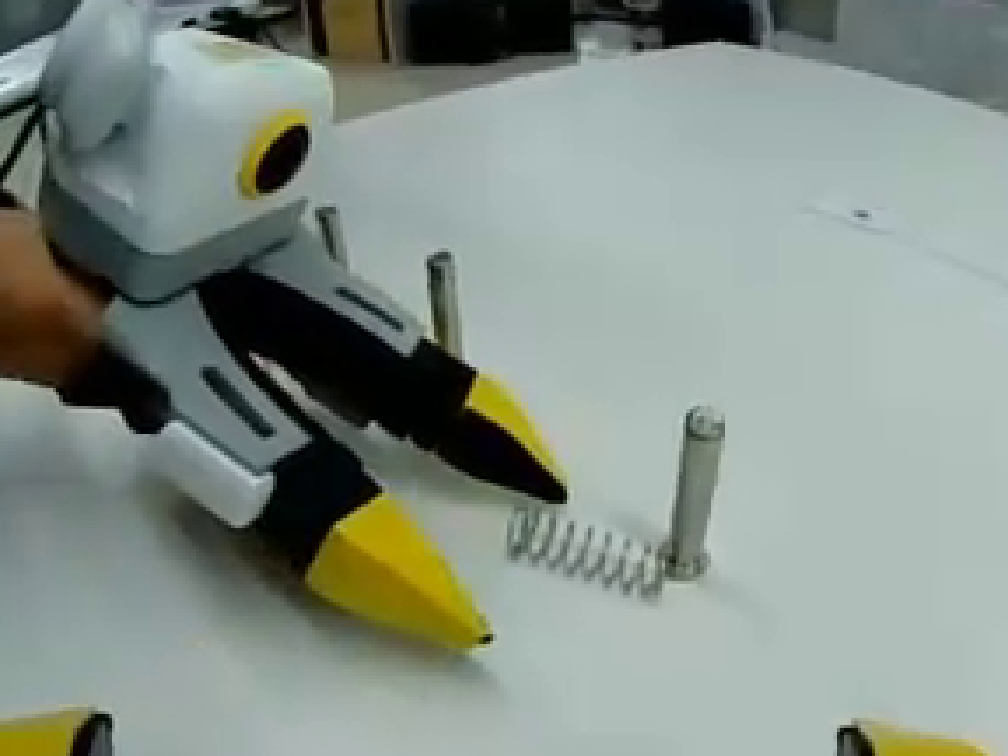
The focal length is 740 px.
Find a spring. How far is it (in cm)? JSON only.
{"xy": [558, 544], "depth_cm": 24.0}
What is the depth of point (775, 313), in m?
0.348
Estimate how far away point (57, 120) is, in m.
0.158
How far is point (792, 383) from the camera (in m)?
0.301
